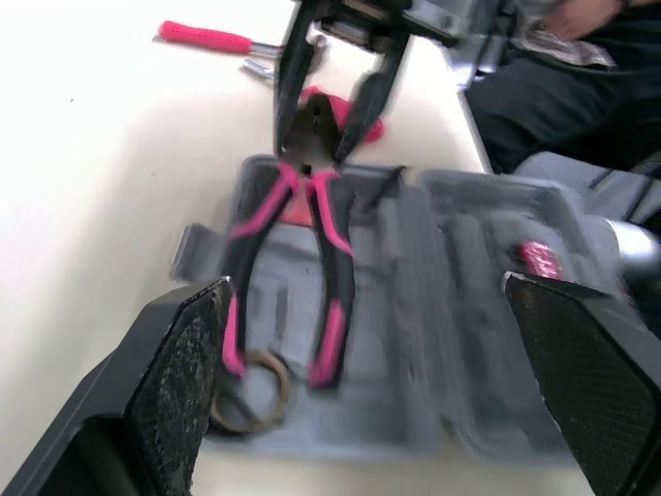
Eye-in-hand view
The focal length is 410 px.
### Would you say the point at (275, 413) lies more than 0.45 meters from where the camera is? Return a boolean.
False

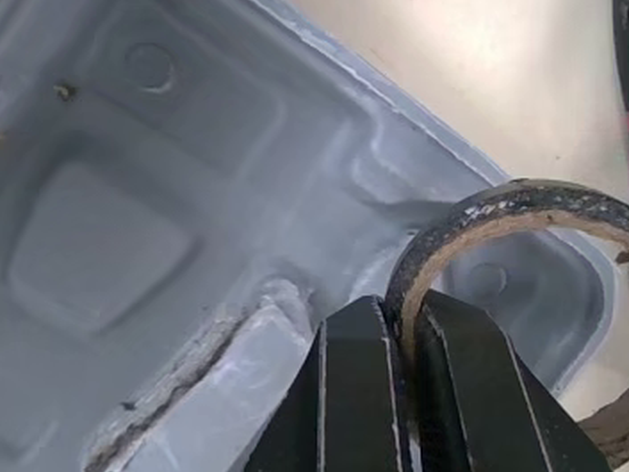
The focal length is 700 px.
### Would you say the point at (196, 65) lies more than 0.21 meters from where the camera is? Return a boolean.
False

